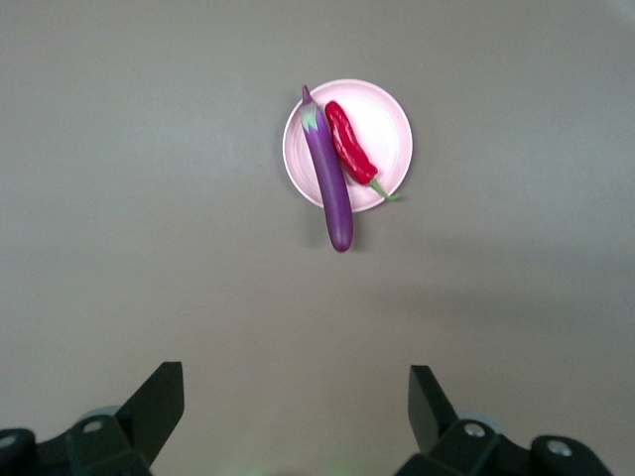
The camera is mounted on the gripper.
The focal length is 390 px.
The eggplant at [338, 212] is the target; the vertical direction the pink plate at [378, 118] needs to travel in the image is down.
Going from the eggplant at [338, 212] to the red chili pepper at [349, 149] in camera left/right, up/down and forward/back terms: 17 millimetres right, 97 millimetres up and 19 millimetres forward.
